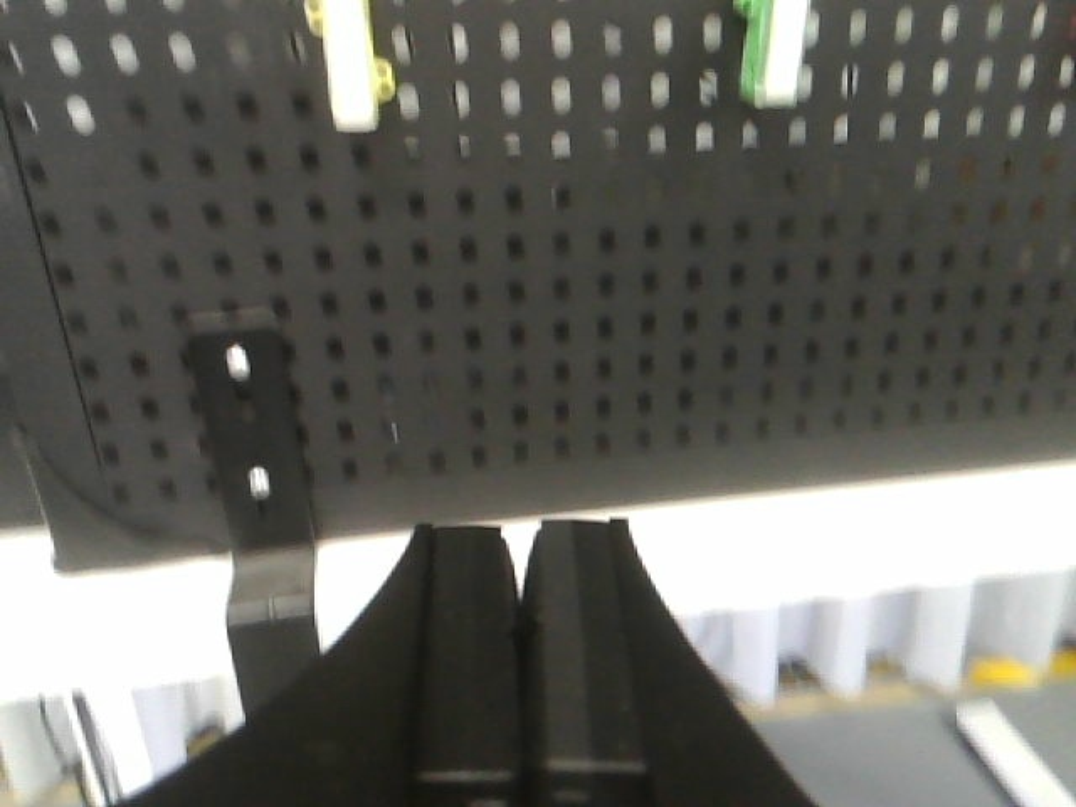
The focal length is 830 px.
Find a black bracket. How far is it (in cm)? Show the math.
Position in the image: (237, 348)
Endpoints: (225, 514), (308, 502)
Size in the image = √((308 - 225)² + (514 - 502)²) = 84 px
Physical size ≈ 3.0 cm
Distance = focal length × physical size / size in the image = 830 × 3.0 / 84 = 29.6 cm
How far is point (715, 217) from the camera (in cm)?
28.8
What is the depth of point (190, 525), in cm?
30.7
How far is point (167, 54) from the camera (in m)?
0.245
